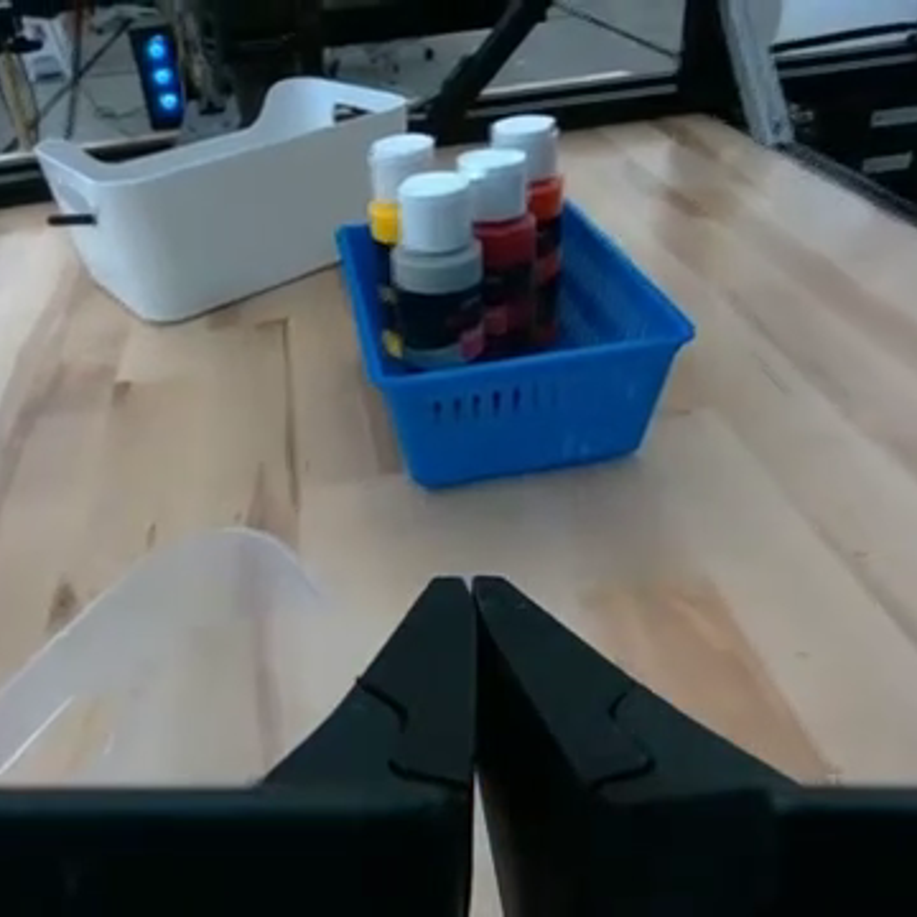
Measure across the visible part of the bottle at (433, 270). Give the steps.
Actual size ≈ 3.3 cm
Opposite edges: (393, 270), (482, 270)
Size in pixels = 482 − 393 = 89 px
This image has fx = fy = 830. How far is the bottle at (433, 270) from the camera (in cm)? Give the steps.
Depth = focal length × actual size / size in pixels = 830 × 3.3 / 89 = 30.8 cm
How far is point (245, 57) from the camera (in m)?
0.636
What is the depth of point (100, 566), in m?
0.300
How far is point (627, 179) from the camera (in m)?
0.581
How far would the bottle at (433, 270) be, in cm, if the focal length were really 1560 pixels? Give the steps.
Depth = focal length × actual size / size in pixels = 1560 × 3.3 / 89 = 57.8 cm
